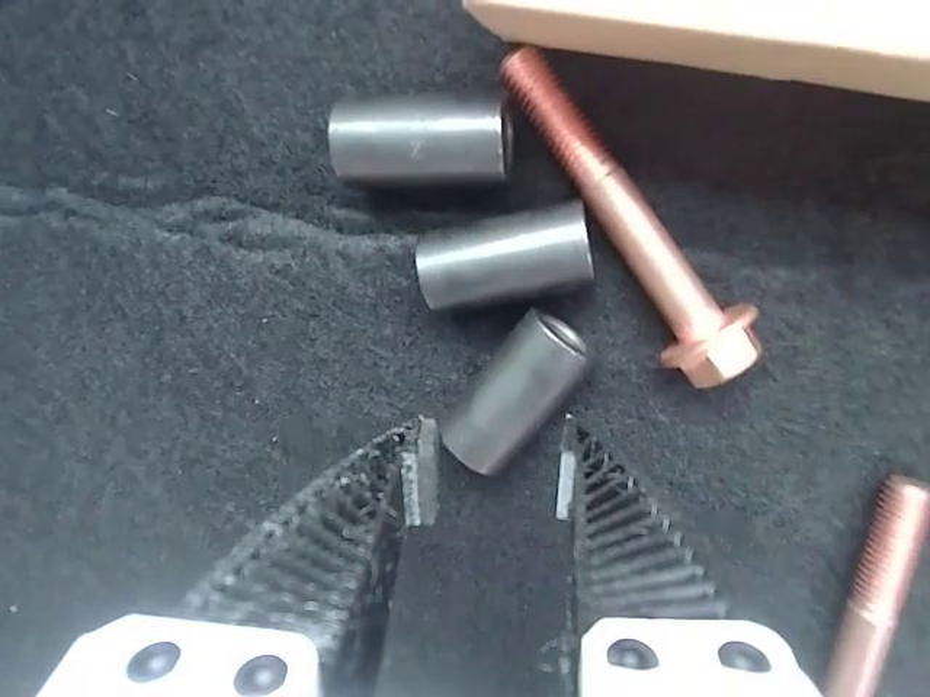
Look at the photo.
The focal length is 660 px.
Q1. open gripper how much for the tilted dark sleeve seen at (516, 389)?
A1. In reality, the tilted dark sleeve seen at (516, 389) is 1.8 centimeters wide.

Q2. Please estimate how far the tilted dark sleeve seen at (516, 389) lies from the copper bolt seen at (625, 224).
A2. The tilted dark sleeve seen at (516, 389) and the copper bolt seen at (625, 224) sit about 4.1 centimeters from each other.

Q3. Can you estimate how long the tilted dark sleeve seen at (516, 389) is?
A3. The estimated length of the tilted dark sleeve seen at (516, 389) is 3.9 centimeters.

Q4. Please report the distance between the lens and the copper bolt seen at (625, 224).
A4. The camera sees the copper bolt seen at (625, 224) at a depth of 13.6 centimeters.

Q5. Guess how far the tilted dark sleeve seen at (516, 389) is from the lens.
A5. The distance between the lens and the tilted dark sleeve seen at (516, 389) is 14.1 centimeters.

